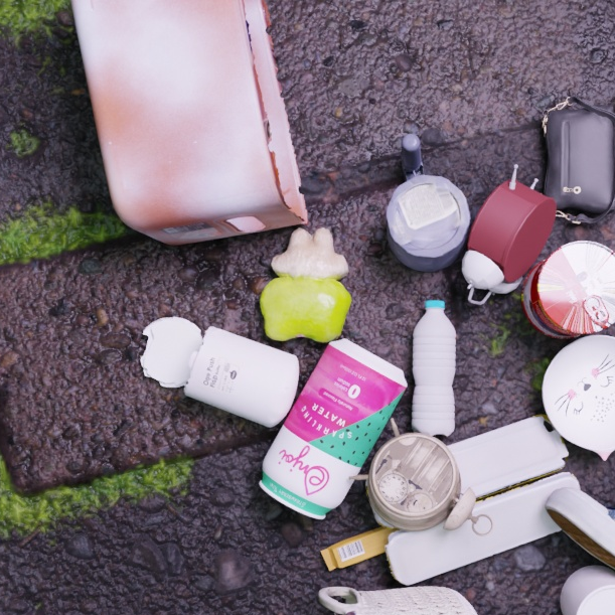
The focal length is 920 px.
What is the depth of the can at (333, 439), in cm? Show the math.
Endpoints: (373, 353), (286, 506)
Real span ≈ 17.4 cm
Span in pixels = √((373 − 286)² + (506 − 353)²) = 176 px
Depth = focal length × real span ÷ span in pixels = 920 × 17.4 ÷ 176 = 91.0 cm
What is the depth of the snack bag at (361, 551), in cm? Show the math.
Endpoints: (321, 555), (393, 530)
Real span ≈ 7.8 cm
Span in pixels = √((393 − 321)² + (555 − 530)²) = 76 px
Depth = focal length × real span ÷ span in pixels = 920 × 7.8 ÷ 76 = 94.4 cm
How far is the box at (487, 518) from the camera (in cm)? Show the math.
Endpoints: (385, 549), (578, 480)
Real span ≈ 20.7 cm
Span in pixels = √((578 − 385)² + (549 − 480)²) = 205 px
Depth = focal length × real span ÷ span in pixels = 920 × 20.7 ÷ 205 = 92.9 cm
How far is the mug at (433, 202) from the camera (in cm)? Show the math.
Endpoints: (419, 139), (394, 255)
Real span ≈ 11.6 cm
Span in pixels = √((419 − 394)² + (255 − 139)²) = 119 px
Depth = focal length × real span ÷ span in pixels = 920 × 11.6 ÷ 119 = 89.7 cm
